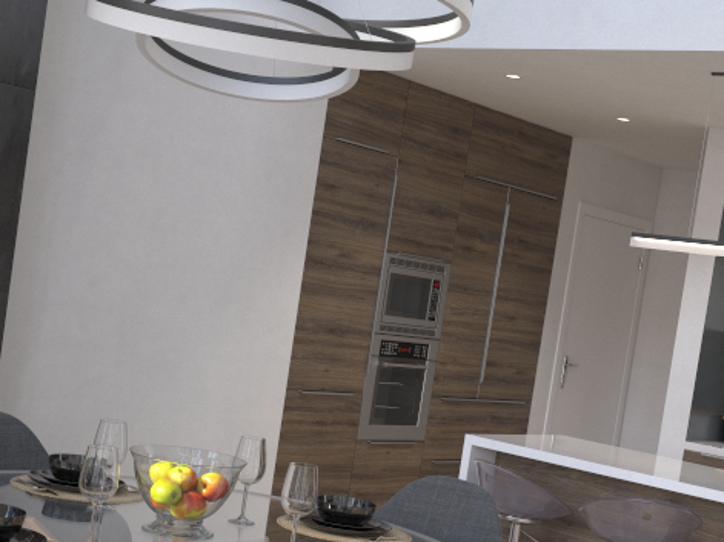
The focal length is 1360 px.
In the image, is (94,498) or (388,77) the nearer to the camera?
(94,498)

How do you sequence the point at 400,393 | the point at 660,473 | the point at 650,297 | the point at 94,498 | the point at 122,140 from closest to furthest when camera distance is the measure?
1. the point at 94,498
2. the point at 660,473
3. the point at 122,140
4. the point at 650,297
5. the point at 400,393

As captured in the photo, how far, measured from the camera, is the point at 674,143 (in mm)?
8002

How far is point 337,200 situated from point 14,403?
6.72ft

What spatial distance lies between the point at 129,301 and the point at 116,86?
90cm

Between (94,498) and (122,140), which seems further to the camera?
(122,140)

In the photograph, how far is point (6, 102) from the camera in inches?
194

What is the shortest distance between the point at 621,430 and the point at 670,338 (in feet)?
2.39

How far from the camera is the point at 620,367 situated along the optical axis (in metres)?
9.20

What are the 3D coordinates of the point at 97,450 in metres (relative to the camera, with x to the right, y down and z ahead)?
(-0.56, 0.38, 2.89)

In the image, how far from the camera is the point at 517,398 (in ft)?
27.1

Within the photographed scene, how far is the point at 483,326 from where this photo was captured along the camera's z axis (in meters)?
7.91

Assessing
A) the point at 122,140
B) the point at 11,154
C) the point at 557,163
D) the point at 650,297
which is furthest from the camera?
the point at 650,297

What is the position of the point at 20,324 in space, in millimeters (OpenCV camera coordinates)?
(-1354, 217, 5459)

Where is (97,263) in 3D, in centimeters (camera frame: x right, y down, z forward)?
(-110, -3, 572)

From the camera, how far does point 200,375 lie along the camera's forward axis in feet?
20.4

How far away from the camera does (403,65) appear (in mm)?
3116

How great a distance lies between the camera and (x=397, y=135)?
7.12 meters

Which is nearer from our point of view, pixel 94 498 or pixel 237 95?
pixel 94 498

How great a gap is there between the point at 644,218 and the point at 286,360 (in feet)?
11.5

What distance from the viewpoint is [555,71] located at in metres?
6.23

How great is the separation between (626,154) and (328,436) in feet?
10.3

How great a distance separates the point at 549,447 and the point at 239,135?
199 cm
